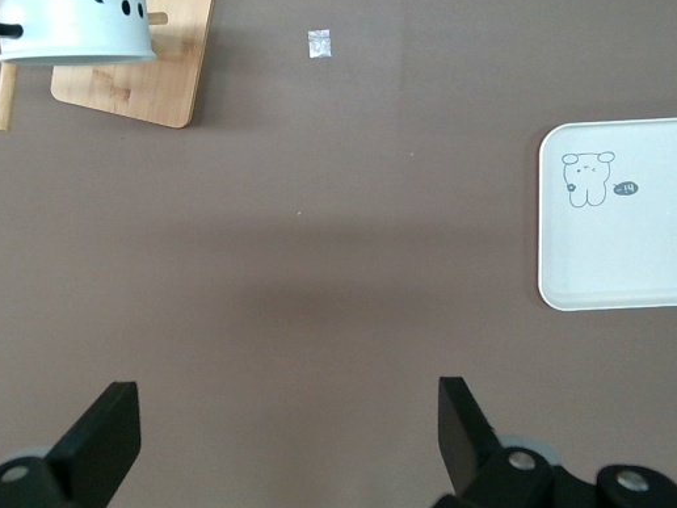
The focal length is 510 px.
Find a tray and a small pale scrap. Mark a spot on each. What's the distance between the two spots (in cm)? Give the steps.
Tray: at (639, 196), depth ≈ 58.1 cm
Small pale scrap: at (318, 38), depth ≈ 56.7 cm
Offset in the image plane ≈ 41.0 cm
Depth offset = 58.1 - 56.7 = 1.4 cm
Total distance = sqrt(offset in the image plane^2 + depth offset^2) = sqrt(41.0^2 + 1.4^2) = 41.0 cm
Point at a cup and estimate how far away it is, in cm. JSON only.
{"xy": [71, 3], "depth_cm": 29.1}
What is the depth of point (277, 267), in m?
0.607
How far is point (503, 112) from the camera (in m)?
0.574
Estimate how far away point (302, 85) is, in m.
0.575
